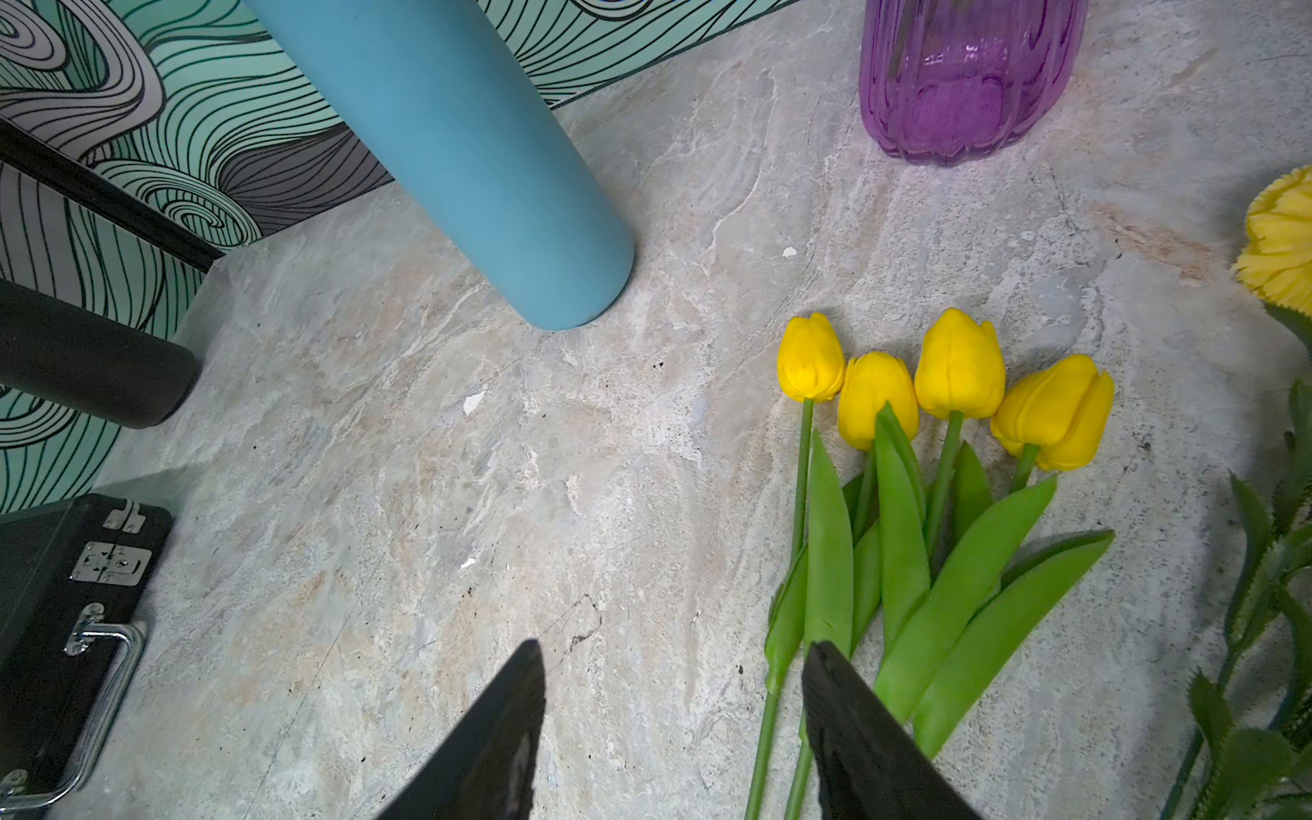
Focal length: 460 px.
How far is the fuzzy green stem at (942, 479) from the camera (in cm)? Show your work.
Real span ≈ 5.9 cm
Edges: (927, 550), (958, 410)
Apparent span = √((958 - 927)² + (550 - 410)²) = 143 px
Depth = focal length · real span / apparent span = 460 · 5.9 / 143 = 19.0 cm
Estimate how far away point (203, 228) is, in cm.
67.9
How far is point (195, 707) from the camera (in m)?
0.334
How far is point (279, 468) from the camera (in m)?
0.413
